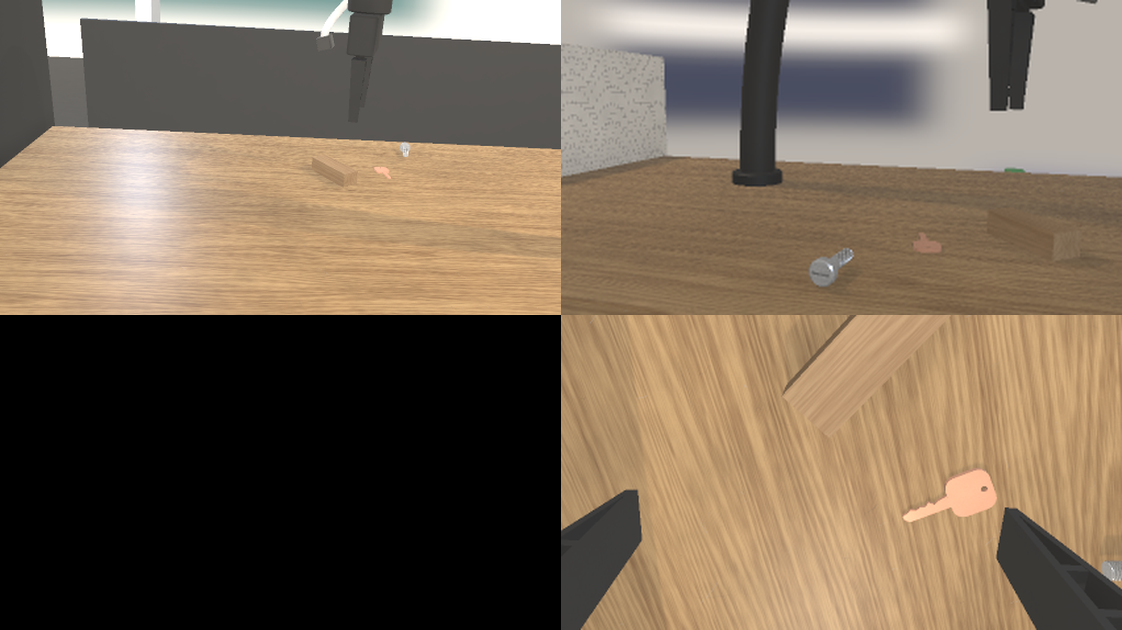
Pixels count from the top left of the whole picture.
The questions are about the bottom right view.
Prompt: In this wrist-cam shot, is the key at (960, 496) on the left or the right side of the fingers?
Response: right

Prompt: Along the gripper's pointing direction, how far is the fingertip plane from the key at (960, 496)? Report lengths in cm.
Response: 13.7

